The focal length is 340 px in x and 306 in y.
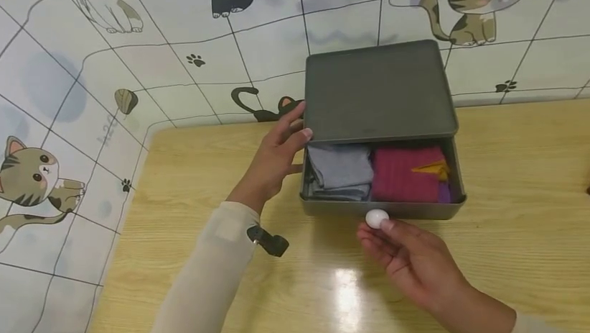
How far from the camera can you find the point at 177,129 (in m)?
0.817

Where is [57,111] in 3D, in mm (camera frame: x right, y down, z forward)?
(-394, -102, 531)

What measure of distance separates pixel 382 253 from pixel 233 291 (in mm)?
200

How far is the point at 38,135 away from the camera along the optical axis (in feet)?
1.619

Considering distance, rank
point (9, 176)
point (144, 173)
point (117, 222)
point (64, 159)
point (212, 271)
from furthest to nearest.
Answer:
point (144, 173) > point (117, 222) > point (64, 159) > point (9, 176) > point (212, 271)

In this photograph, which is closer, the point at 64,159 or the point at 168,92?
the point at 64,159

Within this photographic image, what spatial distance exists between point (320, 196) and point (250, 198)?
0.104 metres

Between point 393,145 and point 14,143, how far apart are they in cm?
54.1

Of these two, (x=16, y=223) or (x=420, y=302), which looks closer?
(x=420, y=302)

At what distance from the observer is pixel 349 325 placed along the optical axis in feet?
1.768

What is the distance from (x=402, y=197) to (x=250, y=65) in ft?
1.251

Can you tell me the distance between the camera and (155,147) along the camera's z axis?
0.779 metres

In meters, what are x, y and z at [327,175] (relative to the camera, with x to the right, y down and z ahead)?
(0.045, 0.015, 0.491)

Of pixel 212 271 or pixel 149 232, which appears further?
pixel 149 232

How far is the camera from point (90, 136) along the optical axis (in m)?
0.604

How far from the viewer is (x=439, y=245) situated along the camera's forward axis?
0.433 meters

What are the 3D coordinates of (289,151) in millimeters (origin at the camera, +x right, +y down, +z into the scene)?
(-8, -22, 470)

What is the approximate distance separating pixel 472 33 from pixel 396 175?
33.4 cm

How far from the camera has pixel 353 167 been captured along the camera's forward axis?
0.499m

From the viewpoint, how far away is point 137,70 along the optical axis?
652mm

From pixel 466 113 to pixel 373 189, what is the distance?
41.4cm

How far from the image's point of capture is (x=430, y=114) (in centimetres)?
49.2

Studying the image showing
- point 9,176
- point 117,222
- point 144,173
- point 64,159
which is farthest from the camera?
point 144,173
